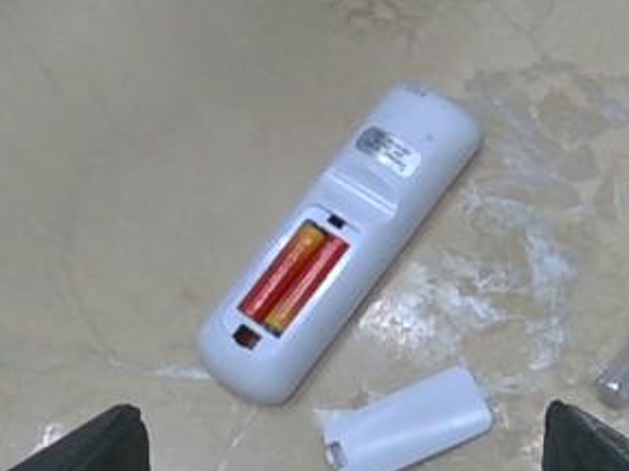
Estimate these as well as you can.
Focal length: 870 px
Query: How far away from the viewer does the white remote at (380, 185) sit? Tell me briefly.
Result: Approximately 33.6cm.
Query: Not the pixel distance, the real one: how far is the white remote at (380, 185) from pixel (303, 33)? Tell me briefly.
Result: Just about 9.8cm.
Query: I wonder if pixel (404, 417) is further away from the camera than pixel (154, 211). Reply YES or NO.
Result: NO.
